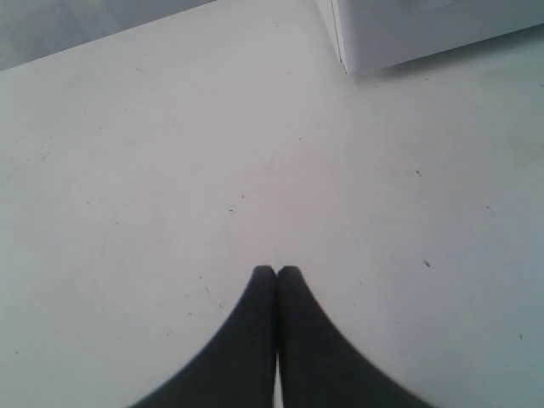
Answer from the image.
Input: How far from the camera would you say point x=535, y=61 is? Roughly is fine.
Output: It's about 39cm away.
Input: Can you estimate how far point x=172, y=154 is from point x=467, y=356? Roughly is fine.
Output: ~31cm
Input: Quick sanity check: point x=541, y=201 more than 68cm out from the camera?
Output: no
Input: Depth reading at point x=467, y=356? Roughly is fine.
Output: About 22cm from the camera.
